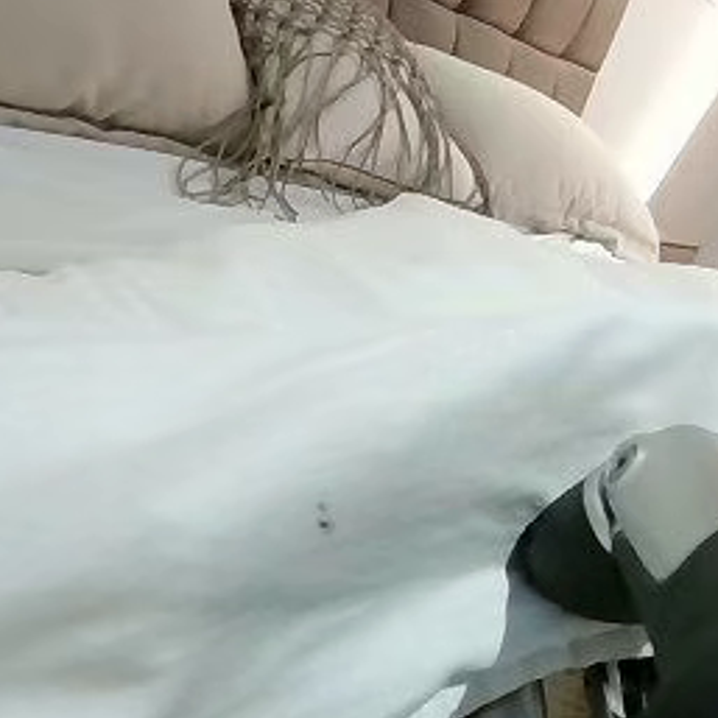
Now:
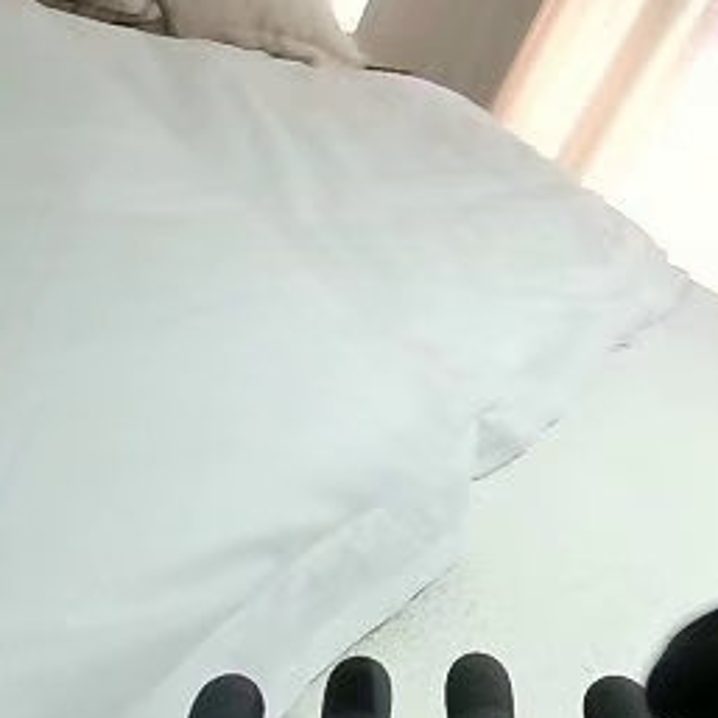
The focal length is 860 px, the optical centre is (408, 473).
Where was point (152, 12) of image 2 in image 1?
[475, 199]
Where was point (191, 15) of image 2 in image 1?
[509, 201]
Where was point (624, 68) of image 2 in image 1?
out of view
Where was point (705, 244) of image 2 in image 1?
out of view
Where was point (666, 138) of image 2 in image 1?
out of view
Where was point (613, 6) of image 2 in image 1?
out of view
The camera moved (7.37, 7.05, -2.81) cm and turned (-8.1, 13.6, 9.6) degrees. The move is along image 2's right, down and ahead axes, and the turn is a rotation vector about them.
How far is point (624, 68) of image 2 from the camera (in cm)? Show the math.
Match in image 1: out of view, so can't triangulate
Depth by eye ≈ 248.4 cm
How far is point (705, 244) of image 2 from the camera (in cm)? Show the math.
Match in image 1: out of view, so can't triangulate
Depth by eye ≈ 268.1 cm
